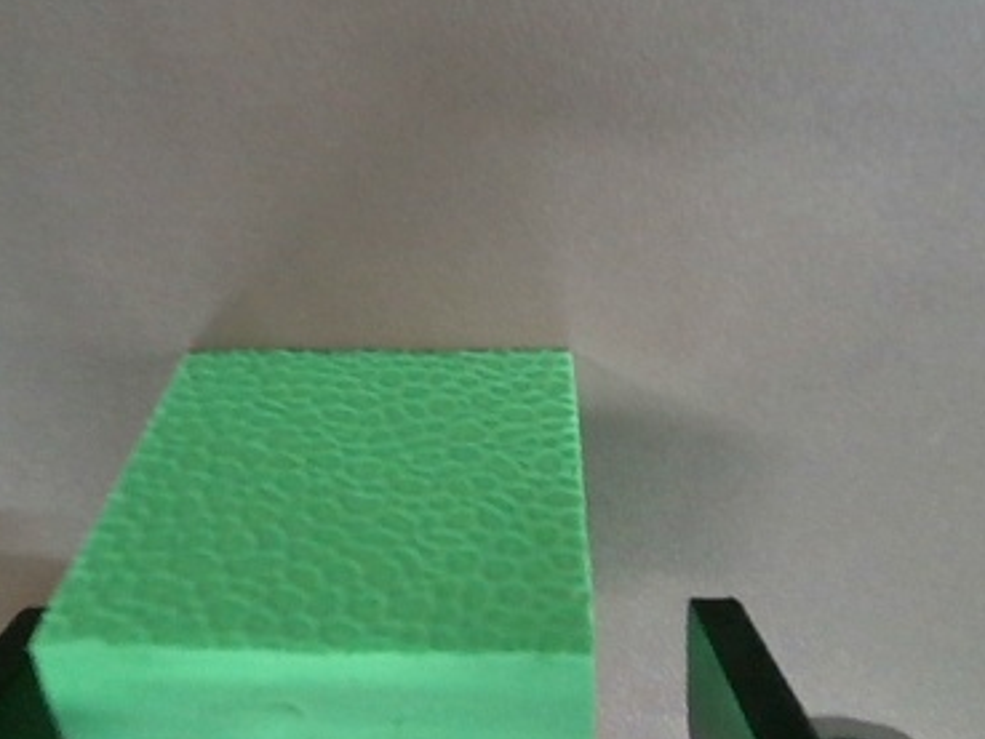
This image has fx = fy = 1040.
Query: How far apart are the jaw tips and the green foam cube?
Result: 65 mm
